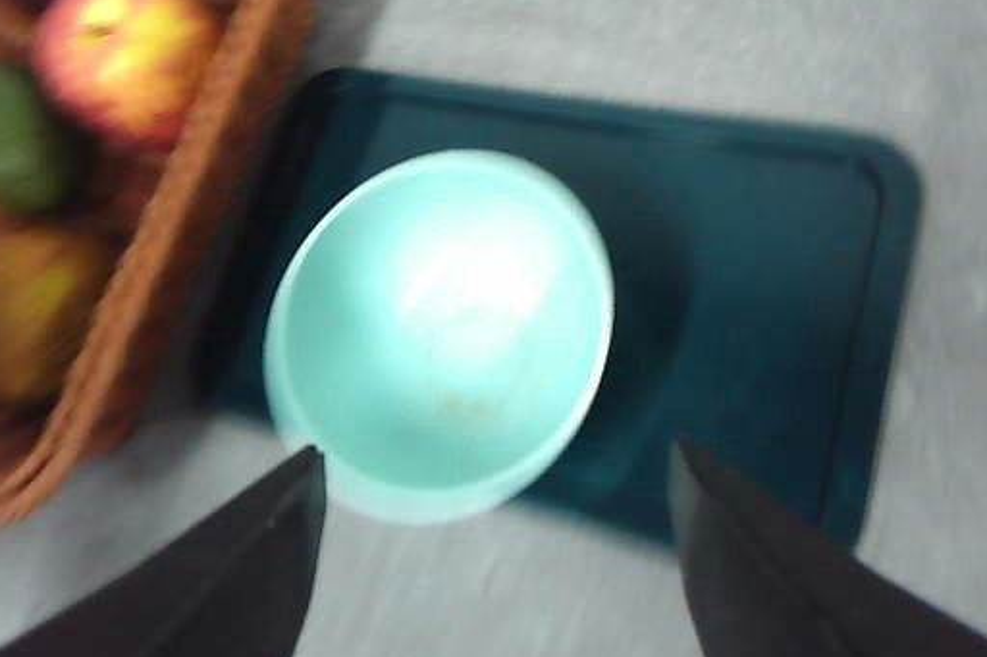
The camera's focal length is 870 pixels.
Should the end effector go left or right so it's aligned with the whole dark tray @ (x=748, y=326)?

Right

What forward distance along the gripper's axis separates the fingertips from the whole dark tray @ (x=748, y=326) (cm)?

Approx. 18.4 centimetres

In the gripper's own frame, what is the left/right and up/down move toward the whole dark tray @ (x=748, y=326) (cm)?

9.3 centimetres to the right / 6.4 centimetres down

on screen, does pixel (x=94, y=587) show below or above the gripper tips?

Below

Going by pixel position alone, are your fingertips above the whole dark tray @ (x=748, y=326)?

No

